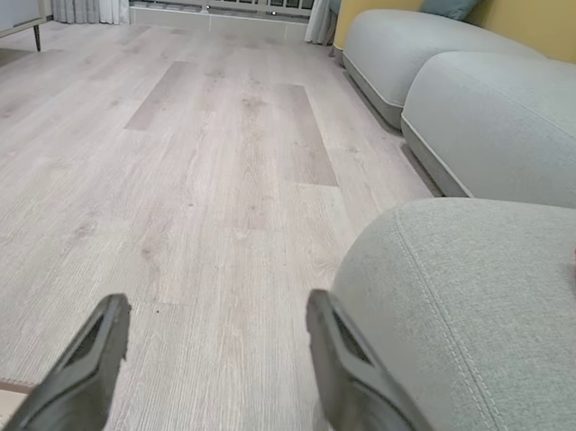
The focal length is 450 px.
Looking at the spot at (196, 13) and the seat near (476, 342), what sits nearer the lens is the seat near (476, 342).
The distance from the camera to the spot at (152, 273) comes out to 911 mm.
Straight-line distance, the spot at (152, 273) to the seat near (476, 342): 701 mm.
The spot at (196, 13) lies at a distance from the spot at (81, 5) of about 959 mm.
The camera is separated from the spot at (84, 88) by 1982 mm.
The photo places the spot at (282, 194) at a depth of 1324 mm.
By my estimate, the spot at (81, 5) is 3294 mm from the camera.
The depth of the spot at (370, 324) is 450 mm.
